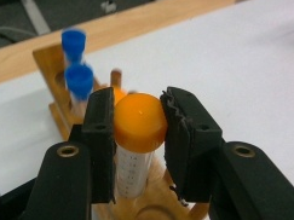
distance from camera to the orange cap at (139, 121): 94 mm
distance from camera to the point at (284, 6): 454 mm
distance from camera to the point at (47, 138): 258 mm
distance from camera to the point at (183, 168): 81 mm
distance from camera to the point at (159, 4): 474 mm
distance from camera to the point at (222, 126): 287 mm
